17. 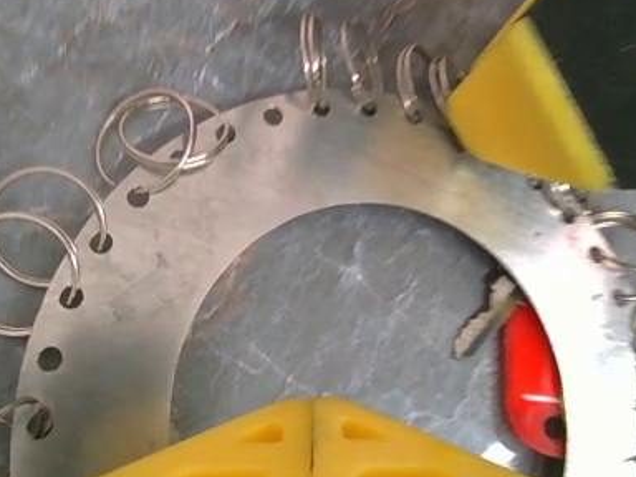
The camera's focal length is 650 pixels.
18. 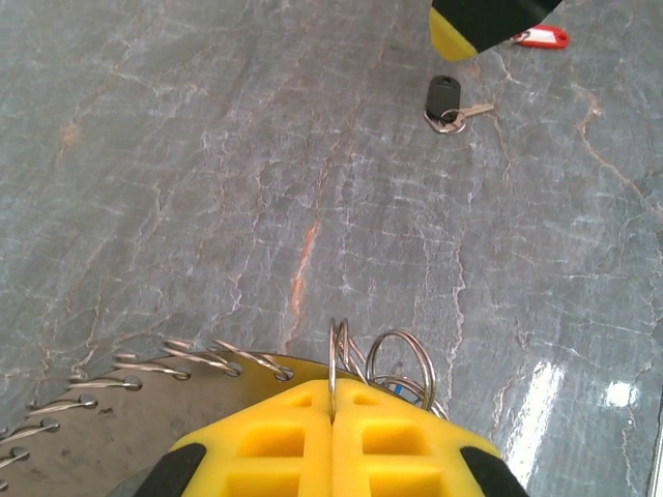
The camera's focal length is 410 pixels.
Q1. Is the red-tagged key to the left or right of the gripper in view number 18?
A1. Right.

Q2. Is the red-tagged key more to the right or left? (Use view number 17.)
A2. Right.

